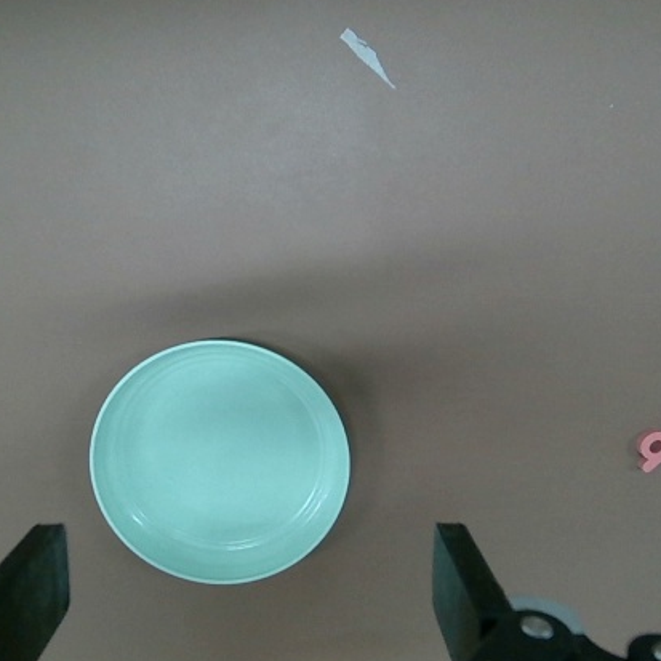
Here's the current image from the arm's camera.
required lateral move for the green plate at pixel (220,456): left
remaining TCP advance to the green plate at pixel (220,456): 0.320 m
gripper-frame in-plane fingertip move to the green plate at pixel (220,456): 0.047 m left, then 0.088 m down
